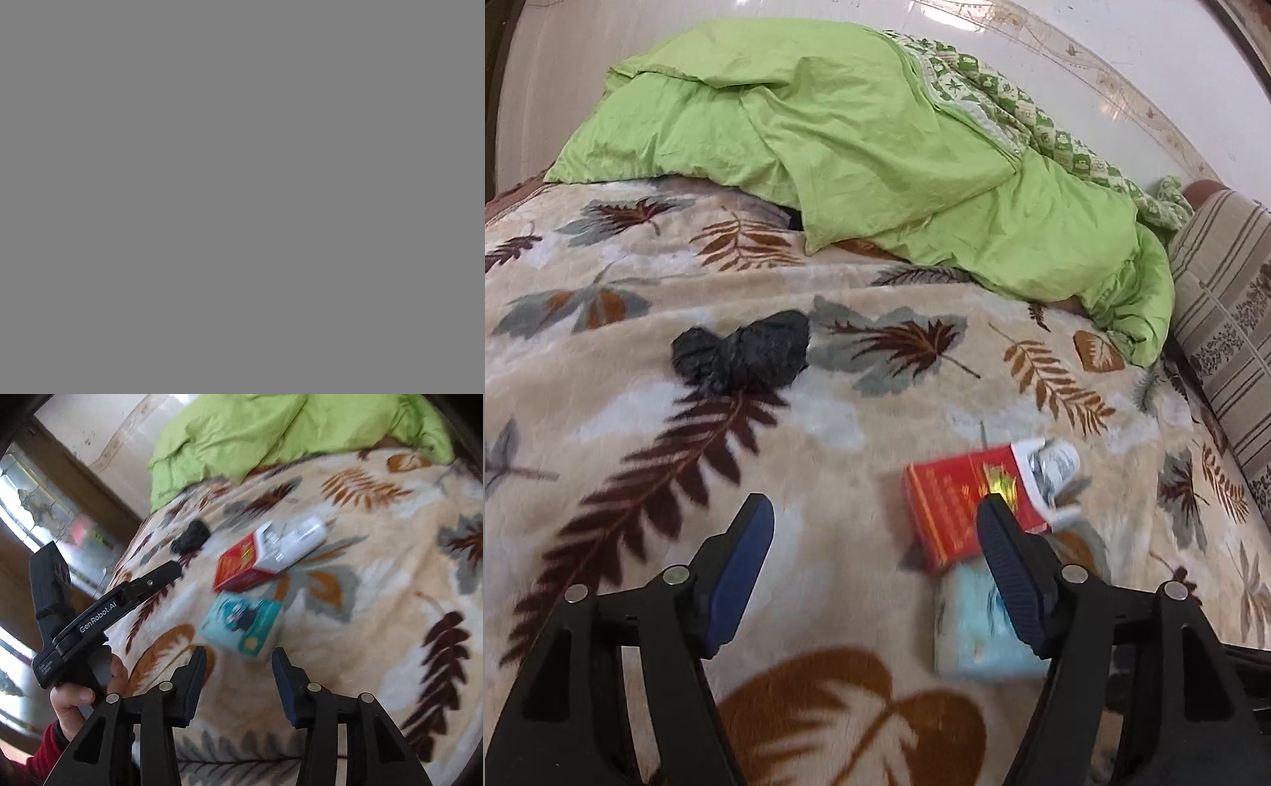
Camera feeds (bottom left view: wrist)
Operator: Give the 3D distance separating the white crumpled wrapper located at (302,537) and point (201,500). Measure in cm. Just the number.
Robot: 38.7
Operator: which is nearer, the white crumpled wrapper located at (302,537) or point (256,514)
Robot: white crumpled wrapper located at (302,537)
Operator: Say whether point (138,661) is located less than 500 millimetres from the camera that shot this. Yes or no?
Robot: yes
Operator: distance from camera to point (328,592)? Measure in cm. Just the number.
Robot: 15.7
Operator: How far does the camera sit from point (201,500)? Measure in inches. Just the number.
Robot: 17.6
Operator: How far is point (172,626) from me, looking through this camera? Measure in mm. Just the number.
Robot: 242
